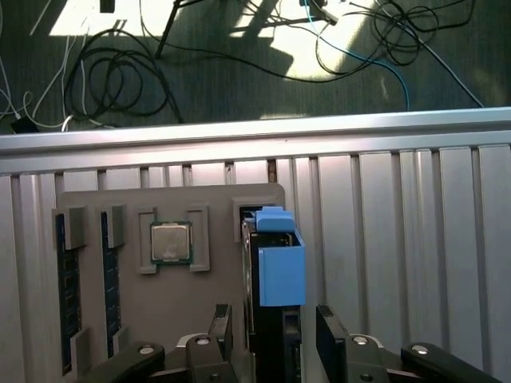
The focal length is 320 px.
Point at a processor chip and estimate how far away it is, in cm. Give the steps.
Location: (171, 238)
Opposite edges: (171, 223), (171, 263)
Size in pixels = 263 - 223 = 40 px
True size ≈ 3.6 cm
Depth = focal length × true size / size in pixels = 320 × 3.6 / 40 = 28.8 cm
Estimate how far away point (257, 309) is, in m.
0.141
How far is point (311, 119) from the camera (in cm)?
29.7
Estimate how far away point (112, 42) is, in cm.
112.0
